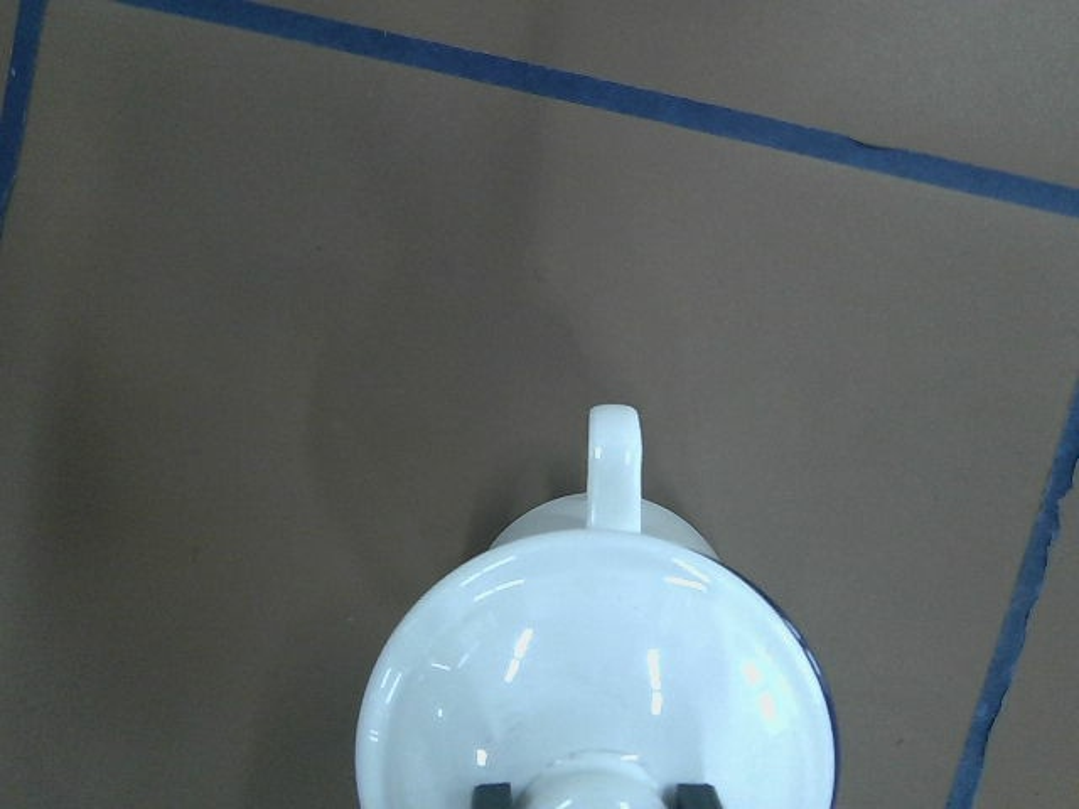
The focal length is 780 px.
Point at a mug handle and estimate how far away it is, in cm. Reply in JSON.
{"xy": [616, 447], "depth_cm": 21.1}
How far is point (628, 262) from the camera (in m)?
0.277
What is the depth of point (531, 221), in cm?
27.7
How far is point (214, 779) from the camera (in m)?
0.299
